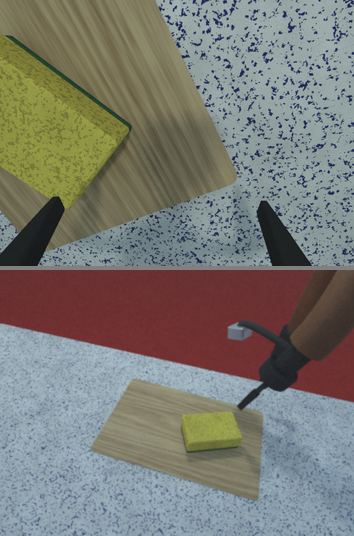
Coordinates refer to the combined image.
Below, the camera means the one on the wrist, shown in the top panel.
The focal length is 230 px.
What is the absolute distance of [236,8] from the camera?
0.153 meters

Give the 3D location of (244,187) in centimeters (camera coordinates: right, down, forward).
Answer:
(5.8, 4.7, 19.7)

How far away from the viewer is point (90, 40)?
6.58 inches

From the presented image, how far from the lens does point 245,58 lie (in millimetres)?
162

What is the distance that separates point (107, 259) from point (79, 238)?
0.120ft

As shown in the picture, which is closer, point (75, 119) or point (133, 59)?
point (75, 119)

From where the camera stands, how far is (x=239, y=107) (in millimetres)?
174

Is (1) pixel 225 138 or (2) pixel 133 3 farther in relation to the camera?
(1) pixel 225 138

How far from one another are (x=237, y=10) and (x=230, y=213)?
0.536 feet

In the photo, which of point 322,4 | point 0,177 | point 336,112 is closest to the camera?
point 322,4

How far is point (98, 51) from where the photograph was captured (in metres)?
0.169

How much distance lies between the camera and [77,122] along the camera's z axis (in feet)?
0.489

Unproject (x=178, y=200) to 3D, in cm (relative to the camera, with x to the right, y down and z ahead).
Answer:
(0.2, 6.0, 20.6)

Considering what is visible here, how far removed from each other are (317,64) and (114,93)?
147 millimetres

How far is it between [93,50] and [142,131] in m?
0.070

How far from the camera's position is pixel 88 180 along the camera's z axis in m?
0.164

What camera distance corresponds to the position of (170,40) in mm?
162
